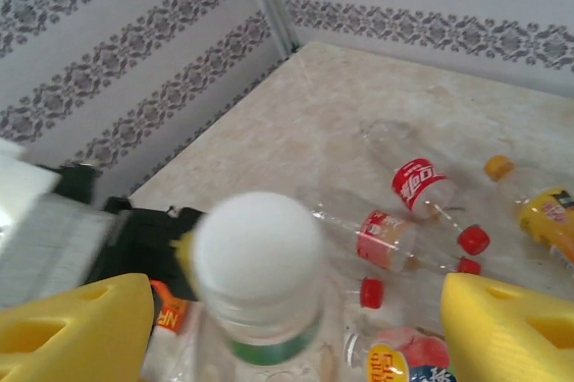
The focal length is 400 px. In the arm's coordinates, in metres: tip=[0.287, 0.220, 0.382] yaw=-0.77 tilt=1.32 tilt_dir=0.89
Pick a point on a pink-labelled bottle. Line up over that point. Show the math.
Pink-labelled bottle: at (402, 353)
Going straight down, the gripper lands: below the picture
Error right in the picture ≈ -0.007 m
Error up in the picture ≈ 0.095 m
Picture right, in the arm's axes = (cos(yaw), sin(yaw)) = (cos(-0.77), sin(-0.77)) = (0.718, -0.696)
Picture up, in the arm's axes = (-sin(yaw), cos(yaw)) = (0.696, 0.718)
Move = error right × picture right + error up × picture up = -0.007 × (0.718, -0.696) + 0.095 × (0.696, 0.718) = (0.061, 0.073) m
New position = tip + move = (0.287, 0.220) + (0.061, 0.073) = (0.348, 0.293) m
Distance to move = √(0.061² + 0.073²) = 0.095 m
Already lined up (within 0.02 m)? 0.095 ≥ 0.02, so no
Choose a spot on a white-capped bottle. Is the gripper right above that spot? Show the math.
White-capped bottle: at (259, 301)
Going straight down, the gripper lands: below the picture
Error right in the picture ≈ -0.014 m
Error up in the picture ≈ 0.004 m
Picture right, in the arm's axes = (cos(yaw), sin(yaw)) = (cos(-0.77), sin(-0.77)) = (0.718, -0.696)
Picture up, in the arm's axes = (-sin(yaw), cos(yaw)) = (0.696, 0.718)
Move = error right × picture right + error up × picture up = -0.014 × (0.718, -0.696) + 0.004 × (0.696, 0.718) = (-0.007, 0.013) m
New position = tip + move = (0.287, 0.220) + (-0.007, 0.013) = (0.280, 0.233) m
Distance to move = √((-0.007)² + 0.013²) = 0.015 m
Lined up (within 0.02 m)? 0.015 < 0.02, so yes
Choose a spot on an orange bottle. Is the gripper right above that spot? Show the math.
Orange bottle: at (565, 229)
Going straight down, the gripper lands: below the picture
Error right in the picture ≈ 0.171 m
Error up in the picture ≈ 0.187 m
Picture right, in the arm's axes = (cos(yaw), sin(yaw)) = (cos(-0.77), sin(-0.77)) = (0.718, -0.696)
Picture up, in the arm's axes = (-sin(yaw), cos(yaw)) = (0.696, 0.718)
Move = error right × picture right + error up × picture up = 0.171 × (0.718, -0.696) + 0.187 × (0.696, 0.718) = (0.253, 0.015) m
New position = tip + move = (0.287, 0.220) + (0.253, 0.015) = (0.540, 0.235) m
Distance to move = √(0.253² + 0.015²) = 0.253 m
Lined up (within 0.02 m)? 0.253 ≥ 0.02, so no
